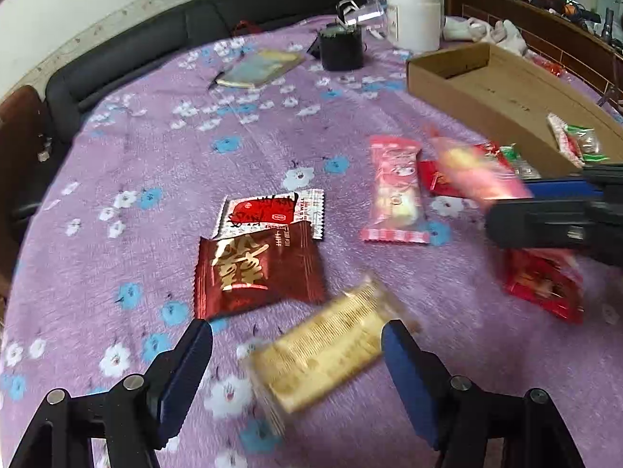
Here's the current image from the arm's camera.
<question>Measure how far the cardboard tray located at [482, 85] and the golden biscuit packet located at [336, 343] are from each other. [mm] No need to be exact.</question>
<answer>344</answer>
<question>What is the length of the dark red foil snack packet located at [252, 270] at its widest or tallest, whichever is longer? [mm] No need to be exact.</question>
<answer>73</answer>
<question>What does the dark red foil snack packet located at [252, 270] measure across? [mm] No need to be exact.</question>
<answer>42</answer>
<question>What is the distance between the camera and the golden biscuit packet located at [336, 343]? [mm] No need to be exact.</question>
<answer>136</answer>
